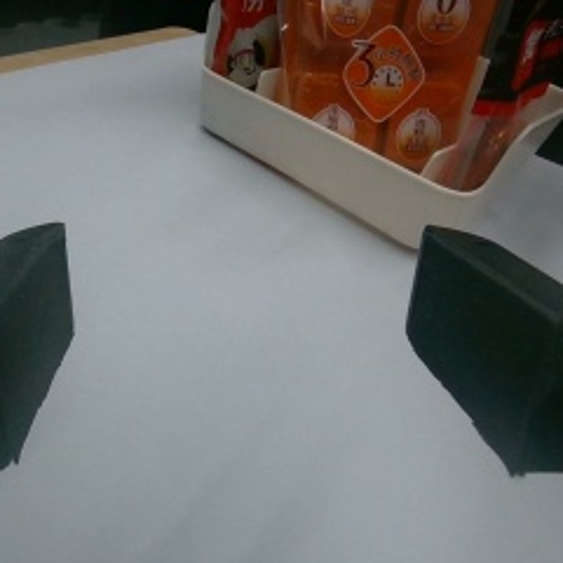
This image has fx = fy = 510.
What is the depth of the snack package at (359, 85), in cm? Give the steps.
True size ≈ 13.3 cm
Edge pixels: (282, 85), (467, 85)
Size in pixels = 467 − 282 = 185 px
Depth = focal length × true size / size in pixels = 510 × 13.3 / 185 = 36.7 cm
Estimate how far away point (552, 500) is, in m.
0.213
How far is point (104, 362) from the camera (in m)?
0.227
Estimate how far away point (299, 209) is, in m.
0.348
